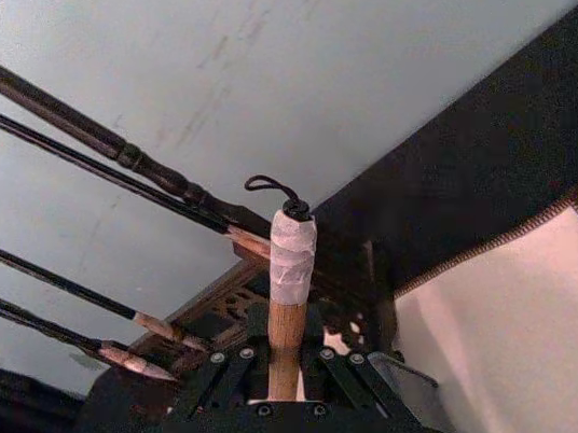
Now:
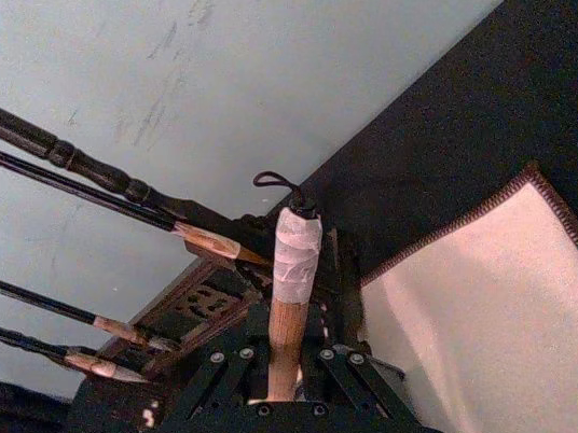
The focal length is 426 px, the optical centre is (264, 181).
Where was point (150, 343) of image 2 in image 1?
[184, 341]
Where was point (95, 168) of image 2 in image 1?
[158, 171]
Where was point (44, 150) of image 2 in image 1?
[115, 152]
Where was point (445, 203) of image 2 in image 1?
[482, 221]
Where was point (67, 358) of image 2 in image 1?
[101, 351]
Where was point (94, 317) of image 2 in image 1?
[134, 312]
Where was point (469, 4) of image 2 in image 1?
[510, 32]
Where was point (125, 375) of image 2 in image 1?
[155, 372]
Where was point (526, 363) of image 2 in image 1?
[565, 379]
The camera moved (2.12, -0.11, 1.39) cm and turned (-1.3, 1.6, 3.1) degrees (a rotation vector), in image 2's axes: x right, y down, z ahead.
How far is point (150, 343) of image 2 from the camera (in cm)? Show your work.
Same point in image 1: (184, 341)
Lens distortion: small
Without the rotation = (184, 341) rotated by (1.3, -1.6, -3.1) degrees = (181, 335)
Disparity in x = 181 - 150 = 31 px
Pixels from centre = 181 - 264 = -83 px
Depth = (focal length × move right - pixels from centre × move ahead) / disparity = (426 × 2.12 - (-83) × 1.39) / 31 = (903.12 - (-115.37)) / 31 = 1018.49 / 31 = 32.9 cm
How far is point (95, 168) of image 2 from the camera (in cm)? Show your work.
Same point in image 1: (158, 171)
Lens distortion: small
Without the rotation = (158, 171) rotated by (1.3, -1.6, -3.1) degrees = (145, 167)
Disparity in x = 145 - 95 = 50 px
Pixels from centre = 145 - 264 = -119 px
Depth = (focal length × move right - pixels from centre × move ahead) / disparity = (426 × 2.12 - (-119) × 1.39) / 50 = (903.12 - (-165.41)) / 50 = 1068.53 / 50 = 21.4 cm
